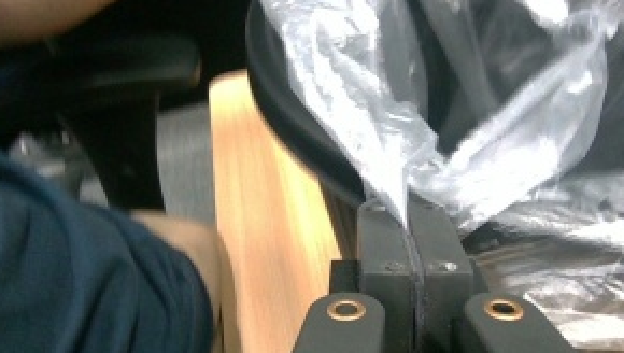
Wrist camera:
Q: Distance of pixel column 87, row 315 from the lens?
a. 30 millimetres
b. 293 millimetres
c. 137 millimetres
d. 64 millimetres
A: b
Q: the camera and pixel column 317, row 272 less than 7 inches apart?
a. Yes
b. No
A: b
